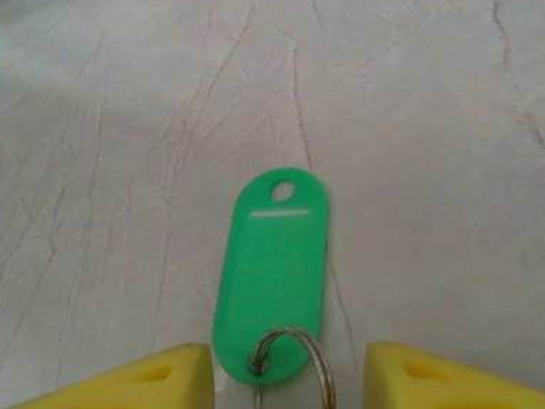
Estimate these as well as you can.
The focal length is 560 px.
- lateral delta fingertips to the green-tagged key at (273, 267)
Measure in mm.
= left: 3
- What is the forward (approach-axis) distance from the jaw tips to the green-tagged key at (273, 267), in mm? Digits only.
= 26
